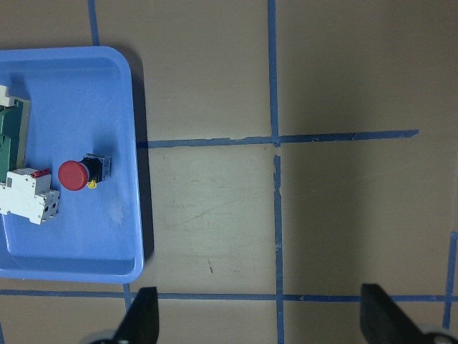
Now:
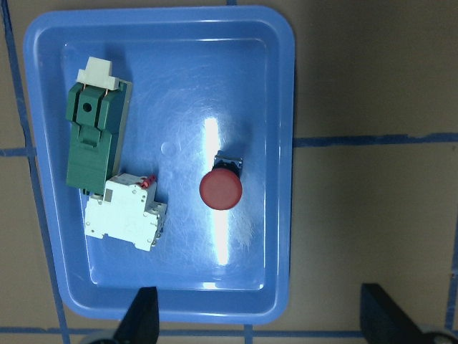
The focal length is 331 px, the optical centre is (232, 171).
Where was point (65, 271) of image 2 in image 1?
out of view
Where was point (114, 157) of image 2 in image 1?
[16, 155]
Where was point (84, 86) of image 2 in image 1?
out of view
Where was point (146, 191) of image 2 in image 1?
[35, 179]
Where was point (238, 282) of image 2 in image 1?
[115, 252]
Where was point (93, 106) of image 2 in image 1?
out of view
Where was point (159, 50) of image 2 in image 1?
[47, 78]
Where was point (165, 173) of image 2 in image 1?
[57, 167]
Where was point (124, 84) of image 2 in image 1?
[20, 102]
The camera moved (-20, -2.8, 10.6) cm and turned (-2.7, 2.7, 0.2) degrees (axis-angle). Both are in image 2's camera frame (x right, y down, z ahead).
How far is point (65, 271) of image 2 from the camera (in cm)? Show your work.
Match in image 1: out of view, so can't triangulate
Depth by eye ≈ 35.8 cm
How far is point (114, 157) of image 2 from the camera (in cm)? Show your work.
Match in image 1: (16, 155)
Lens distortion: small
Without the rotation = (16, 155) rotated by (2.7, -2.7, -0.2) degrees = (-8, 139)
Parallax in x = -8 - 114 = -122 px
Pixels from centre = -8 - 232 = -240 px
Depth = (focal length * move right - pixels from centre * move ahead) / parallax = (331 * (-20) - (-240) * 10.6) / (-122) = (-6620 - (-2544)) / (-122) = -4076 / (-122) = 33.4 cm
